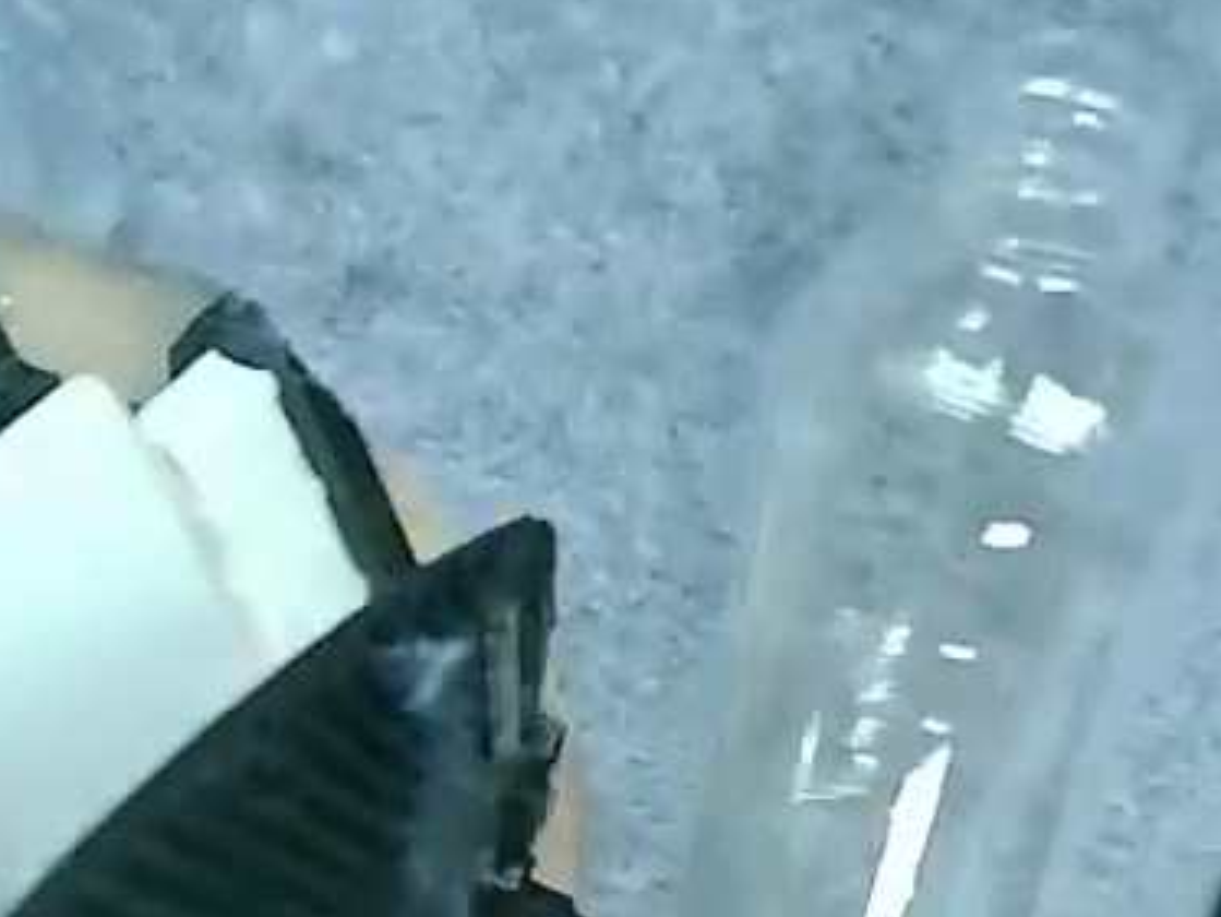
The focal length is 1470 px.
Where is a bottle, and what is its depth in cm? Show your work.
Pixel: (990, 407)
Edge pixels: (756, 526), (1147, 590)
Apparent span = sqrt((1147 - 756)^2 + (590 - 526)^2) = 396 px
Actual span ≈ 4.5 cm
Distance = focal length * actual span / apparent span = 1470 * 4.5 / 396 = 16.7 cm
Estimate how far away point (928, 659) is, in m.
0.178
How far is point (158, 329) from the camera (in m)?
0.195
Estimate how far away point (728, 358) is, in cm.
16.7
